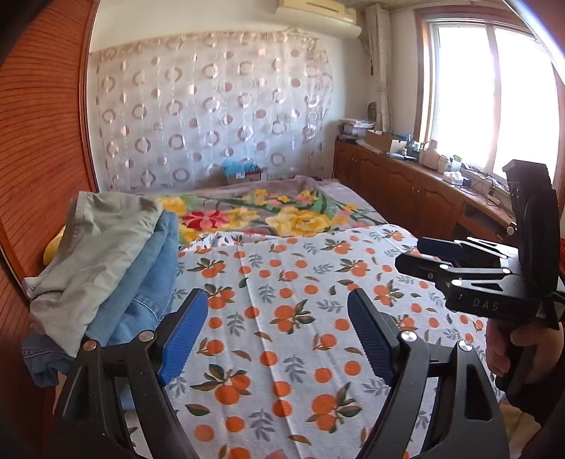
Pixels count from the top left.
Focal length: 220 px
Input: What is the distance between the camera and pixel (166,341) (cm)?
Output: The camera is 6.6 centimetres from pixel (166,341).
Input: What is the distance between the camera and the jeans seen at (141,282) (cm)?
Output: The camera is 19.5 centimetres from the jeans seen at (141,282).
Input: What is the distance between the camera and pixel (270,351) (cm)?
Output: The camera is 22.8 centimetres from pixel (270,351).
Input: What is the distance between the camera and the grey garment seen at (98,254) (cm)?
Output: The camera is 16.3 centimetres from the grey garment seen at (98,254).
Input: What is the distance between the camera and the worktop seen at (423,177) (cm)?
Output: The camera is 119.3 centimetres from the worktop seen at (423,177).
